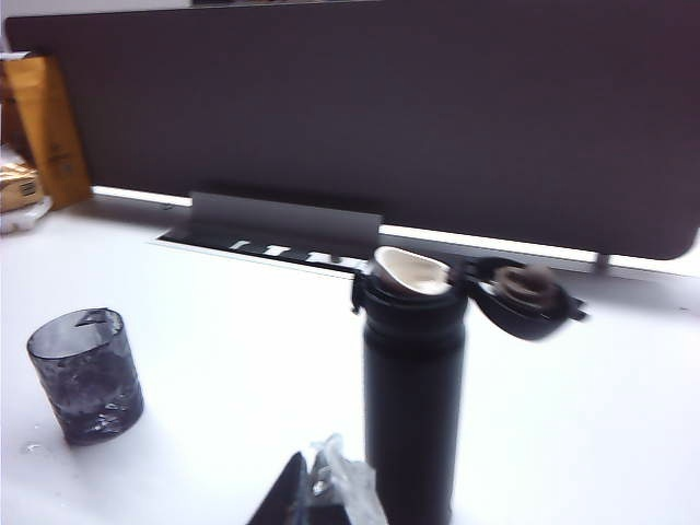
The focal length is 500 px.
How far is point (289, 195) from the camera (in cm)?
83.5
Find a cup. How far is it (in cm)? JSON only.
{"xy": [85, 374], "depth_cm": 41.5}
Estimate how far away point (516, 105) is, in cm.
62.4
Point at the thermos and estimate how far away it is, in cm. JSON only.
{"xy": [413, 394], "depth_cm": 28.1}
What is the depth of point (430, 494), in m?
0.326
